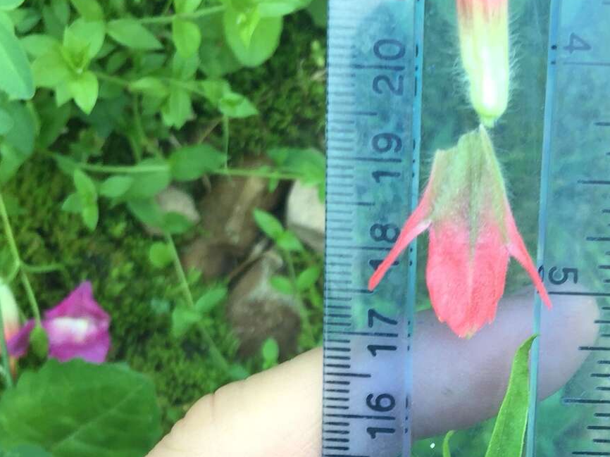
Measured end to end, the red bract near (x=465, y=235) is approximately 25 mm.
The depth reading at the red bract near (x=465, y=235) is 202 mm.
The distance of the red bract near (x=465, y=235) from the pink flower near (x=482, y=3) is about 28 mm.
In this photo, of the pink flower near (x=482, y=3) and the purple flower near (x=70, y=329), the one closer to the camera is the pink flower.
